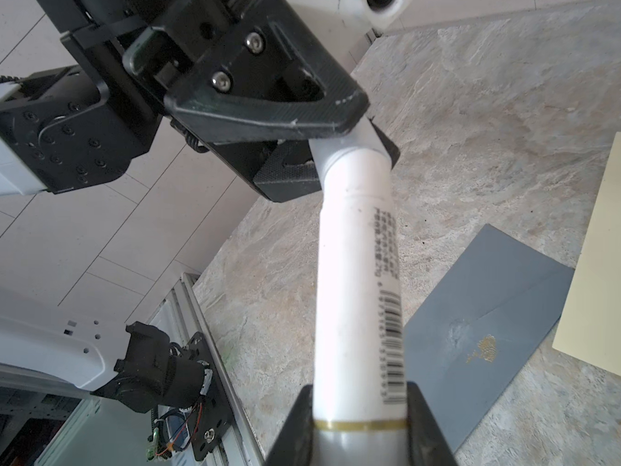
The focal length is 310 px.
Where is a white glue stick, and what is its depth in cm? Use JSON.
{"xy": [359, 392], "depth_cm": 7.2}
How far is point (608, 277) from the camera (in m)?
0.27
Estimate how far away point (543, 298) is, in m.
0.29
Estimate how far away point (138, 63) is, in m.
0.13
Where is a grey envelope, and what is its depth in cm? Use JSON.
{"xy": [488, 314], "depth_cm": 31.0}
